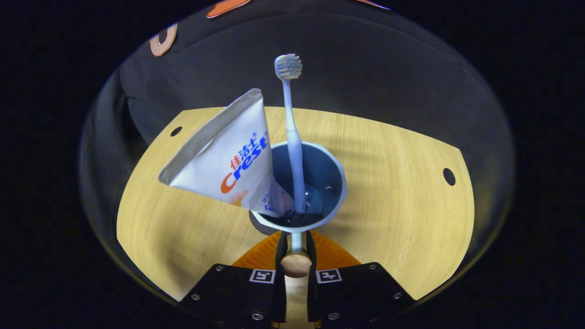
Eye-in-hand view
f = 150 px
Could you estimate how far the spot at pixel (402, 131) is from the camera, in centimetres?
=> approx. 33.5 cm
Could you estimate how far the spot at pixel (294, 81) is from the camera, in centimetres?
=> approx. 27.5 cm
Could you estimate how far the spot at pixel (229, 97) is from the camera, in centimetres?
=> approx. 36.7 cm
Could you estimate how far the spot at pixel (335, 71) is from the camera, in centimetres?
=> approx. 22.0 cm
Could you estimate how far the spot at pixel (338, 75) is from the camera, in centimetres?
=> approx. 22.8 cm
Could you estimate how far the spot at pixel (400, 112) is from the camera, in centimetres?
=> approx. 25.4 cm
